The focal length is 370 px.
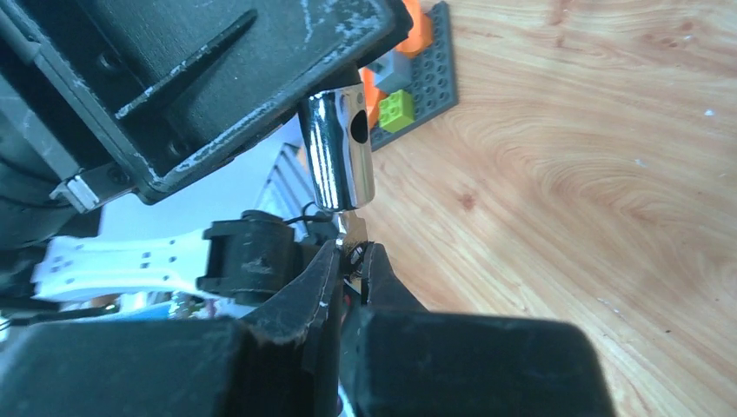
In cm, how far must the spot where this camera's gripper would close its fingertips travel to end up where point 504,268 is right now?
17.2

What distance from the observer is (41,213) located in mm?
157

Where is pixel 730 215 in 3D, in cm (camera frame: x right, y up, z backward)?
(18.5, -0.4, -18.7)

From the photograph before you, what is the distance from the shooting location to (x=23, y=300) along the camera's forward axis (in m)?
0.370

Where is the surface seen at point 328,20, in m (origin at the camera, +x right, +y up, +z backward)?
(-0.009, 0.046, -0.093)

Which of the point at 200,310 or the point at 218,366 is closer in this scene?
the point at 218,366

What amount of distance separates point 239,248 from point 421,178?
0.606 feet

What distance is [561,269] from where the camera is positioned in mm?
246

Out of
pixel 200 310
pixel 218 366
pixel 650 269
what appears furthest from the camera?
pixel 200 310

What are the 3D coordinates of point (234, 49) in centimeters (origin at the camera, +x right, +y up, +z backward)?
(-3.5, 4.2, -10.0)

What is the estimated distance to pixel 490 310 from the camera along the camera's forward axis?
0.917 ft

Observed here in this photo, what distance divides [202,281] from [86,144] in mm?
253

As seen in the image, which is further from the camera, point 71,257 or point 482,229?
point 71,257

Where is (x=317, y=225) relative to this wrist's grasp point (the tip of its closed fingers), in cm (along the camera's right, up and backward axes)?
(-5.5, -0.7, -33.4)

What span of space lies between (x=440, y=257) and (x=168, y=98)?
265 millimetres

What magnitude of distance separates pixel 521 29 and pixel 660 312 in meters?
0.239

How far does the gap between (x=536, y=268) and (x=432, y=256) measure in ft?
0.318

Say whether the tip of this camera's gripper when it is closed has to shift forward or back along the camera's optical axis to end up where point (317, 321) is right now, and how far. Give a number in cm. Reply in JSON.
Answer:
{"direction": "back", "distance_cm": 7.6}

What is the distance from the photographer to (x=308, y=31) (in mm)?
95

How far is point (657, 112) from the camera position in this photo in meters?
0.222

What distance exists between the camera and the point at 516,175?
0.945 feet

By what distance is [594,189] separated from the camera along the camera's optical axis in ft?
0.788

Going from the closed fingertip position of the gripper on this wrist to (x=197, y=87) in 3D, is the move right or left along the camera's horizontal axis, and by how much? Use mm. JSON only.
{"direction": "left", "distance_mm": 42}

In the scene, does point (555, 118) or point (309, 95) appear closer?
point (309, 95)

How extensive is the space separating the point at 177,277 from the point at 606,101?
0.373m

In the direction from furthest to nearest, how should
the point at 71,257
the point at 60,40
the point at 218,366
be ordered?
the point at 71,257
the point at 60,40
the point at 218,366

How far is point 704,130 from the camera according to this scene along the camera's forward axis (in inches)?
8.00
